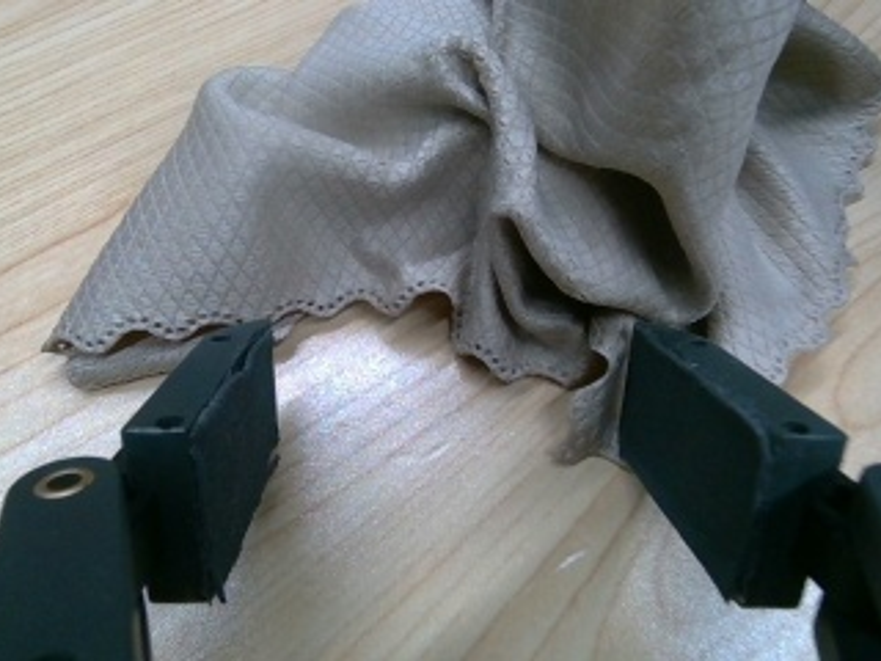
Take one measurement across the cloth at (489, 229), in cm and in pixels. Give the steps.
Real size ≈ 14.2 cm
Edges: (117, 229), (843, 229)
Size in pixels = 843 - 117 = 726 px
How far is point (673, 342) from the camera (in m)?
0.08
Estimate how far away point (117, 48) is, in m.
0.16
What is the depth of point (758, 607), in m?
0.07
